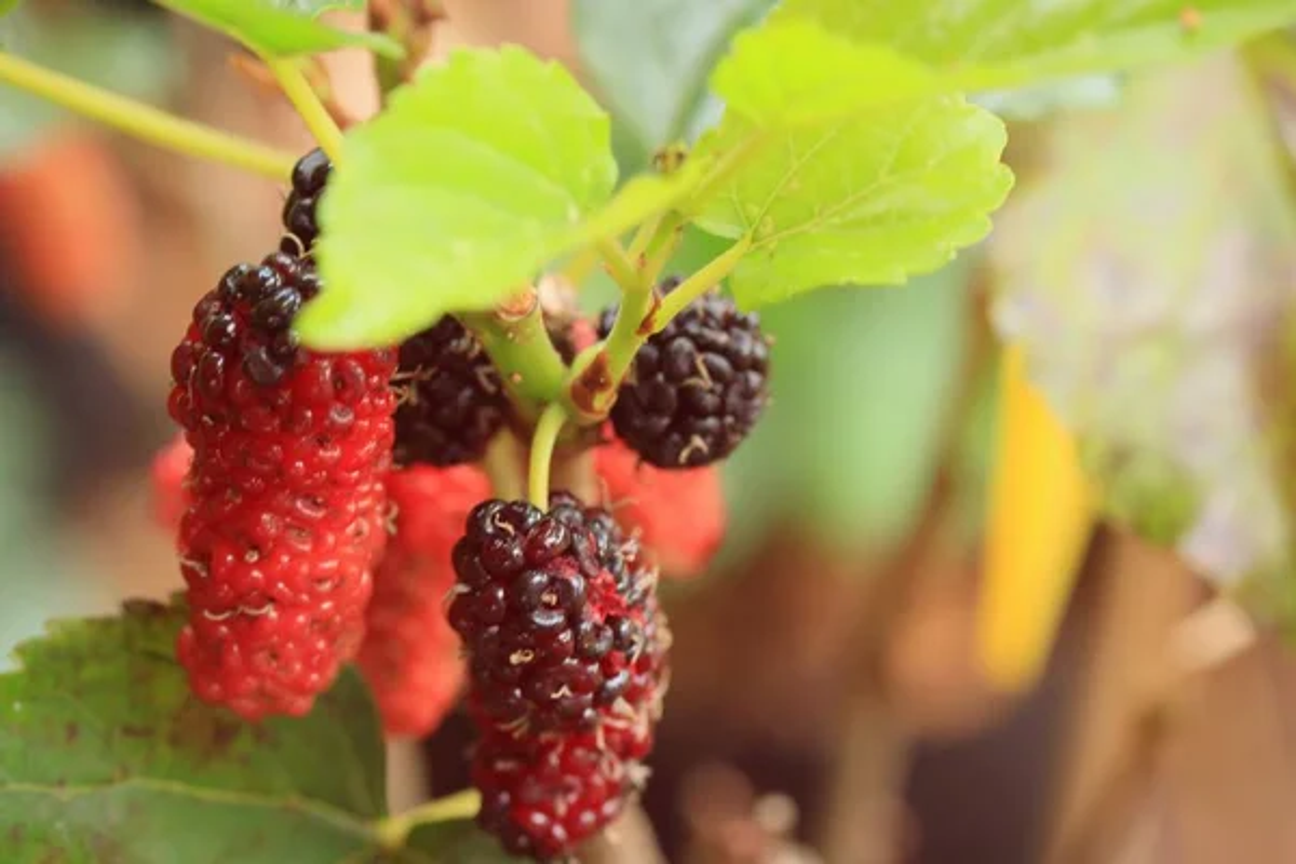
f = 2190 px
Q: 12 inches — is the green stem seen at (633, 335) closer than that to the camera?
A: Yes.
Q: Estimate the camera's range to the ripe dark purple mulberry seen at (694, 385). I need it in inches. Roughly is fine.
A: 6
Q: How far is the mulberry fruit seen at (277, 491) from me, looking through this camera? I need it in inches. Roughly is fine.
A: 6
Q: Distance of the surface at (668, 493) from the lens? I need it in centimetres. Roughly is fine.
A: 18
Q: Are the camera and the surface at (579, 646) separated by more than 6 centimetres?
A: Yes.
